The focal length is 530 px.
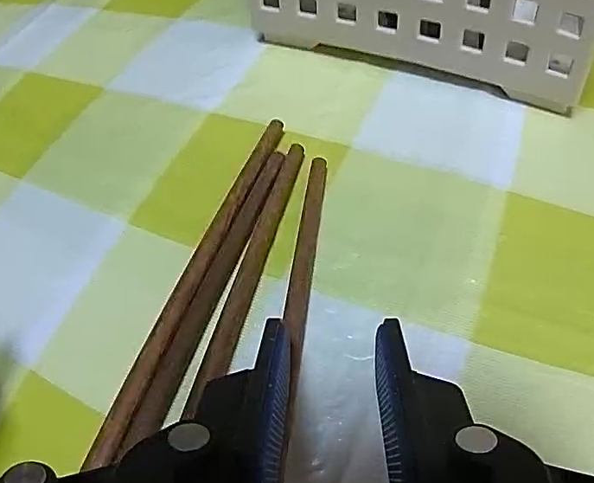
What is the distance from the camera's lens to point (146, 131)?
0.198 m

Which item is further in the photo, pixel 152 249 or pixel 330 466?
pixel 152 249

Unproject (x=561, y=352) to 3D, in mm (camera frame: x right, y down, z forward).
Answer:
(73, 32, 133)

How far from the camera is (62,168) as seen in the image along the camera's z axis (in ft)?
0.628

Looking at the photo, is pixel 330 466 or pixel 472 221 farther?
pixel 472 221

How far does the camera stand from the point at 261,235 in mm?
161

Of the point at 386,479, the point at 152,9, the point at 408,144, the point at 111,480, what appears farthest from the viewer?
the point at 152,9

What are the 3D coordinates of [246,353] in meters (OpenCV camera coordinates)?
(-0.014, 0.030, 0.142)

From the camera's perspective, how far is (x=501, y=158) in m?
0.176

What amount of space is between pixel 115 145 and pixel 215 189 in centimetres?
5.0

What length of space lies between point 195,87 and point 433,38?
98mm

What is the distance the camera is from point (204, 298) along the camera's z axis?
0.151 metres

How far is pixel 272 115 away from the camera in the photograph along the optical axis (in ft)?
0.647

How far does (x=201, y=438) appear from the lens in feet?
0.252

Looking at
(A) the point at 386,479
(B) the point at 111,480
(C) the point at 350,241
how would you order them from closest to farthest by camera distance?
(B) the point at 111,480 → (A) the point at 386,479 → (C) the point at 350,241

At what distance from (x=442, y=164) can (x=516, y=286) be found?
52mm

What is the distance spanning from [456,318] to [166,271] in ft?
0.284

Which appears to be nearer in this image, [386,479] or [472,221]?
[386,479]

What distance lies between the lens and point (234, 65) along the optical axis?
218 mm

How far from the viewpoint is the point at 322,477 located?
121 mm

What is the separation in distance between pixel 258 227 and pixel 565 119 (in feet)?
0.409

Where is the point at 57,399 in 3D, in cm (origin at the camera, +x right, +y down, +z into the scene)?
(-6.9, 4.6, 13.8)

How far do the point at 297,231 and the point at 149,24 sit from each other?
0.153 m
